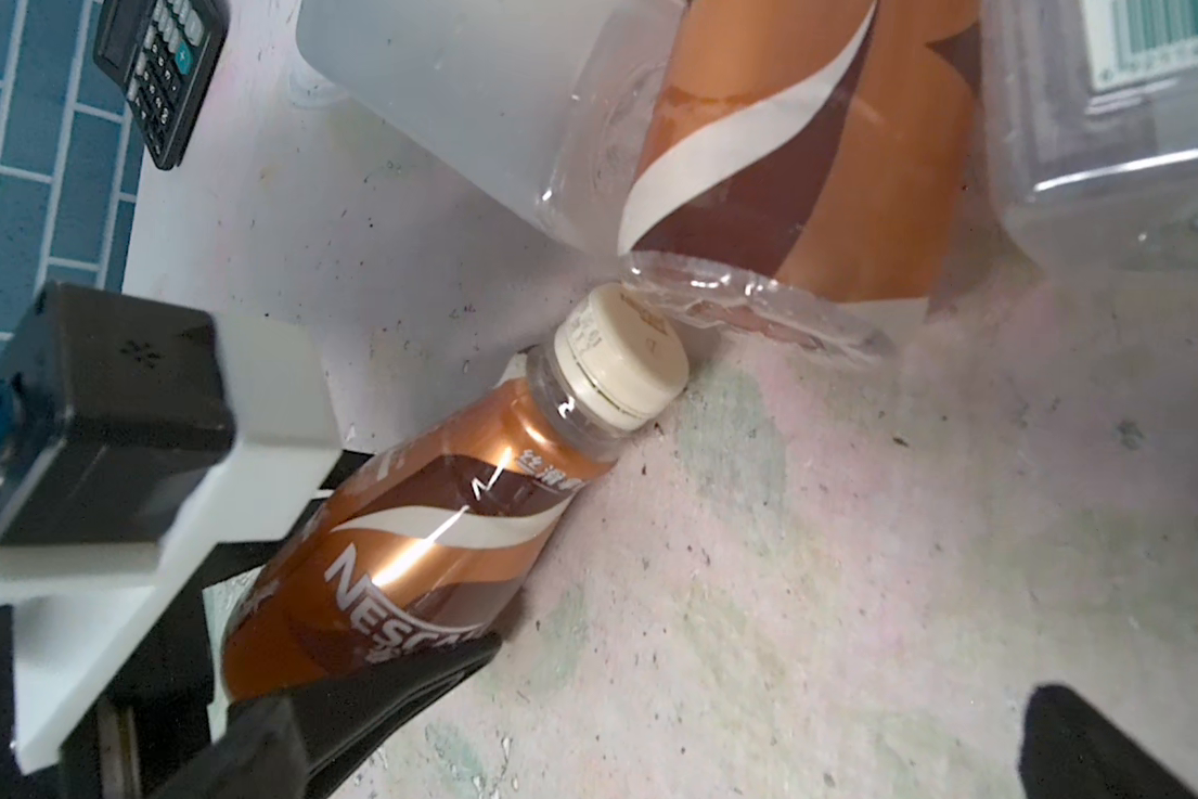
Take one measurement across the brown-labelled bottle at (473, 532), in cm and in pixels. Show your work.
Actual span: about 4.7 cm
Edges: (387, 452), (523, 578)
Span in pixels = sqrt((523 - 387)^2 + (578 - 452)^2) = 185 px
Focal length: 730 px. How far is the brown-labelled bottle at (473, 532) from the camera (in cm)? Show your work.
Depth = focal length * actual span / span in pixels = 730 * 4.7 / 185 = 18.5 cm
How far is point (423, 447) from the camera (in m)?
0.187
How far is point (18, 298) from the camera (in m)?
0.609
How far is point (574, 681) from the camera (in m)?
0.214
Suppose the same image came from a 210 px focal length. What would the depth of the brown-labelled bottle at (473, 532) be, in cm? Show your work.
Depth = focal length * actual span / span in pixels = 210 * 4.7 / 185 = 5.3 cm
